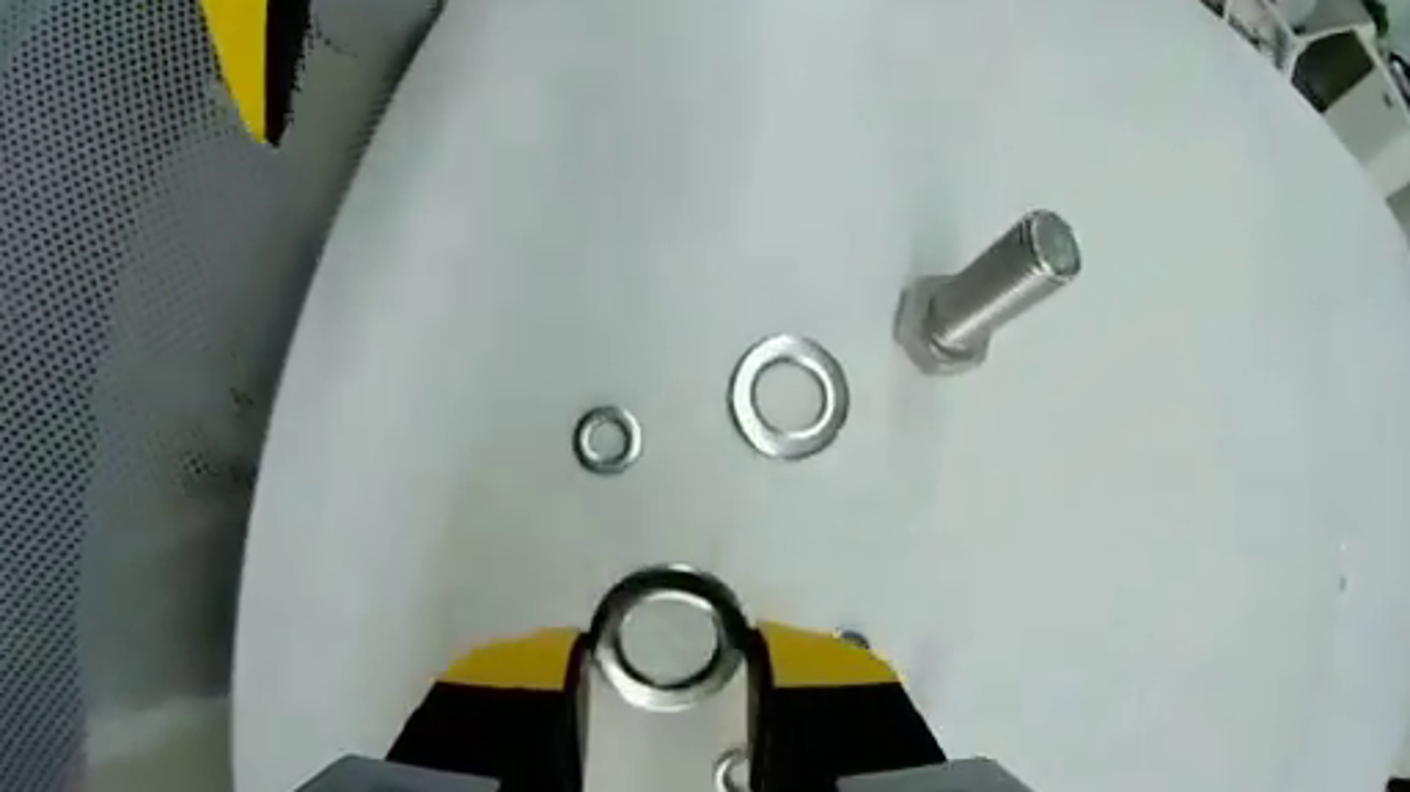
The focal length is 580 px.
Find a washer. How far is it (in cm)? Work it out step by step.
Position in the image: (768, 438)
Opposite edges: (788, 336), (788, 457)
Apparent span = 457 − 336 = 121 px
Real span ≈ 3.6 cm
Distance from the camera = focal length × real span / apparent span = 580 × 3.6 / 121 = 17.3 cm
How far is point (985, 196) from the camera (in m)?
0.186
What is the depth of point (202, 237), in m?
0.160
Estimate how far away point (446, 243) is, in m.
0.181
